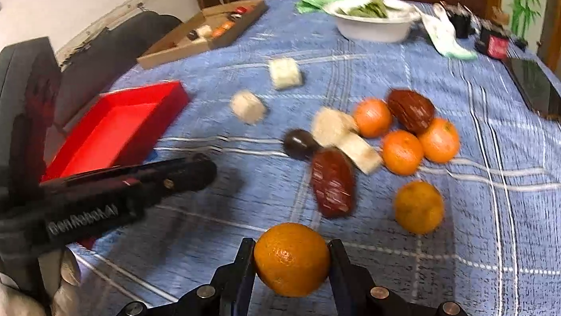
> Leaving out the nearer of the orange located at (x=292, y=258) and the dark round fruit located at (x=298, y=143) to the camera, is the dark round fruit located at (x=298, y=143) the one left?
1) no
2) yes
2
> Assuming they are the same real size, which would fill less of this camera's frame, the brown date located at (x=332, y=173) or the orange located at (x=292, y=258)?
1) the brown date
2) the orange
1
